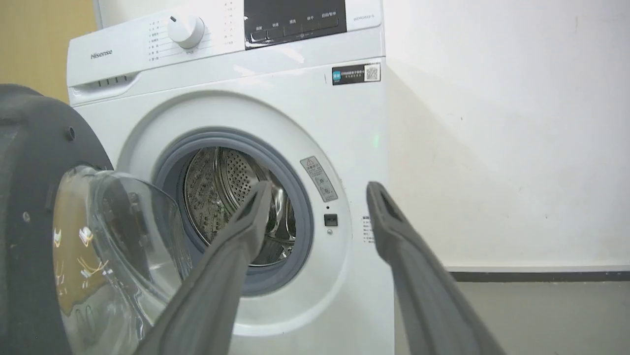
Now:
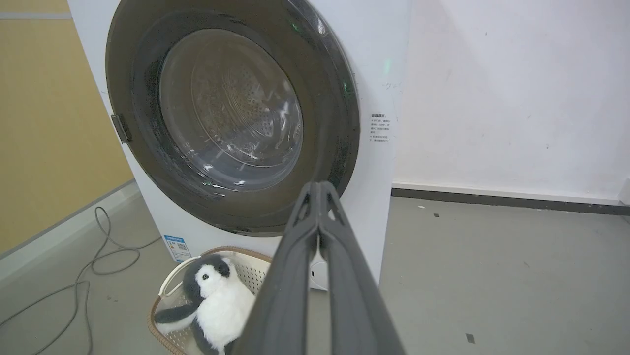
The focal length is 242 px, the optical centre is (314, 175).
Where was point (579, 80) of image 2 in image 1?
[563, 152]
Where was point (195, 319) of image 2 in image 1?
out of view
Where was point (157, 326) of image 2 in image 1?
out of view
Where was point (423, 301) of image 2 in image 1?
out of view
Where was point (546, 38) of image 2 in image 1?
[521, 118]
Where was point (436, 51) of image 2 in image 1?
[420, 136]
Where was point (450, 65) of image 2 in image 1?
[435, 147]
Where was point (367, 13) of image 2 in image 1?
[349, 129]
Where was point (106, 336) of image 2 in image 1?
out of view
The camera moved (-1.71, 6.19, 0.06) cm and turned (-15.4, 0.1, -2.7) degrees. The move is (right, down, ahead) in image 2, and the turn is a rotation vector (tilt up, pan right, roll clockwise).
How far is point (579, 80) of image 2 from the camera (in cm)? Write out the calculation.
Match in image 1: (563, 152)
Lens distortion: too large to triangulate
Estimated depth ≈ 68.3 cm
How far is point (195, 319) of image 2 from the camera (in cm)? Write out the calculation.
Match in image 1: out of view, so can't triangulate
Estimated depth ≈ 49.0 cm
